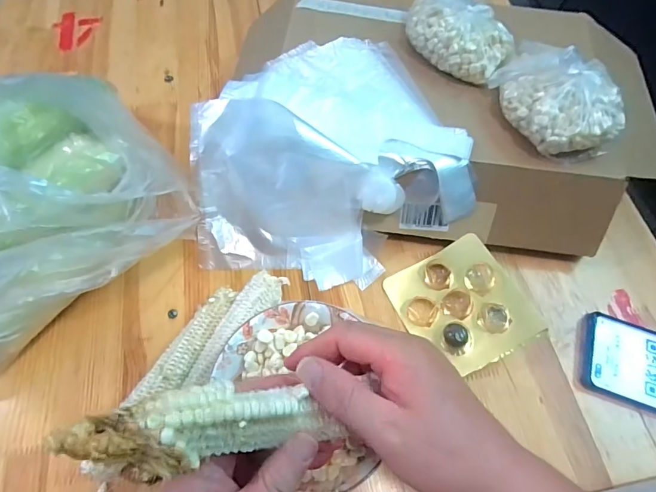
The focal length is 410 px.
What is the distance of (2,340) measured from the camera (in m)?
0.35

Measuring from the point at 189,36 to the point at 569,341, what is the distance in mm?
630

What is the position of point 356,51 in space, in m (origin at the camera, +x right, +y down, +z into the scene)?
(0.032, -0.215, 0.454)

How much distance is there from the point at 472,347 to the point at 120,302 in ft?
1.14

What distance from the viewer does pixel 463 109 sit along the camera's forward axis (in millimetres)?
426

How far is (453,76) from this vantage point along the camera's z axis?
0.44 m

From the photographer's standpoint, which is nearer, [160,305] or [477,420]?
[477,420]

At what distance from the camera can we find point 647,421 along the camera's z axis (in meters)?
0.37

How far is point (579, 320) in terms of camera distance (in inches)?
16.26

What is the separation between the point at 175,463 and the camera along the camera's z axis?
20.2 centimetres

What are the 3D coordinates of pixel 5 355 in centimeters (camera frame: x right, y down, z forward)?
(-28.5, 9.7, 36.4)

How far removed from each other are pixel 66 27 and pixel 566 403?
2.604 ft

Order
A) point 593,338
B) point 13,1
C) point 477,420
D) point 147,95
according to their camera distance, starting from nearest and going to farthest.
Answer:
point 477,420, point 593,338, point 147,95, point 13,1

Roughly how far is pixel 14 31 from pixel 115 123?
15.07 inches

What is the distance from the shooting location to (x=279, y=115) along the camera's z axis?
385 millimetres

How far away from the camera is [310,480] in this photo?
0.31 m

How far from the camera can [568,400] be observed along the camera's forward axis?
1.245 ft

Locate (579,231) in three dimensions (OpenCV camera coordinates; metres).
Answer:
(0.254, -0.015, 0.417)

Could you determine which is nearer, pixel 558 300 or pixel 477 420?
pixel 477 420

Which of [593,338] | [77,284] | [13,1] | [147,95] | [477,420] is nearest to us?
[477,420]

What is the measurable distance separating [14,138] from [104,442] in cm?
26.3

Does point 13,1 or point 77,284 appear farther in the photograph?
point 13,1

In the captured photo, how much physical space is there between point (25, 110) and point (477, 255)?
1.403 ft
